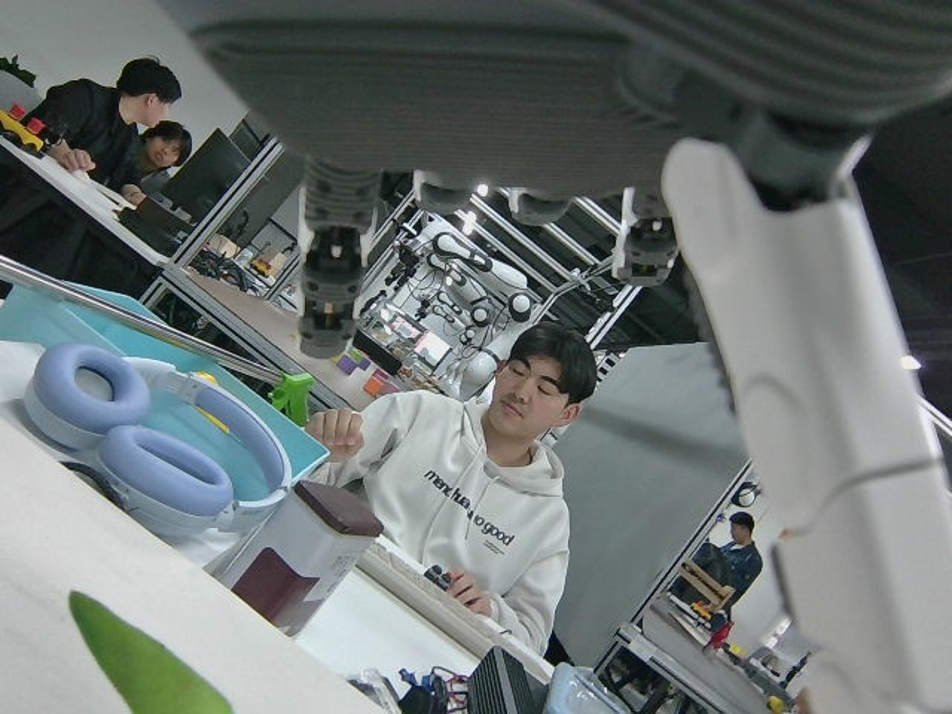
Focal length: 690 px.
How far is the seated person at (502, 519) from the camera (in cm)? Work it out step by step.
Physical size ≈ 50.9 cm
Edge pixels: (454, 400), (550, 636)
Size in the image = √((550 - 454)² + (636 - 400)²) = 255 px
Distance from the camera = focal length × physical size / size in the image = 690 × 50.9 / 255 = 137.7 cm
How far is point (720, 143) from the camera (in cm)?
7.5
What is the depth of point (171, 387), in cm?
61.3
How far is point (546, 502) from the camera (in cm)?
137.9
